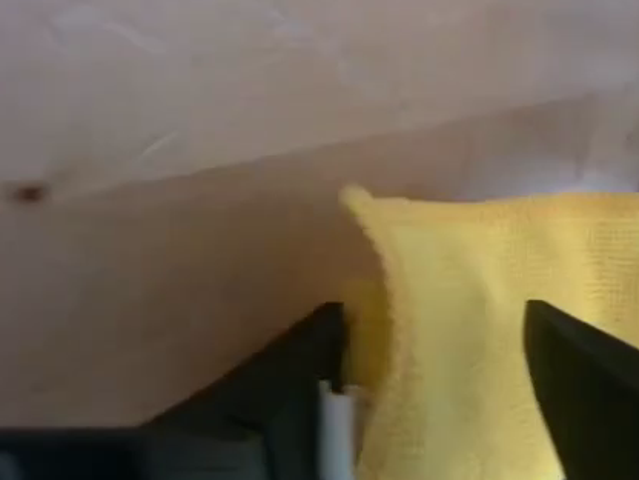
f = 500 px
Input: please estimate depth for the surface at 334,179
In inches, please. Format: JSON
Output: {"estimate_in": 4}
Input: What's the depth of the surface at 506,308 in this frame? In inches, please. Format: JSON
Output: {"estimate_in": 4}
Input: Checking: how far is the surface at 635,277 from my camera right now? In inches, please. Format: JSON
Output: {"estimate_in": 5}
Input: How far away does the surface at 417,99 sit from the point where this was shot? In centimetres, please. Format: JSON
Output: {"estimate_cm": 10}
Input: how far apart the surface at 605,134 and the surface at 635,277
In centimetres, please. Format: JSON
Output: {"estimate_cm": 9}
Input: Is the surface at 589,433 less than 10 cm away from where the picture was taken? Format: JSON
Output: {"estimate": true}
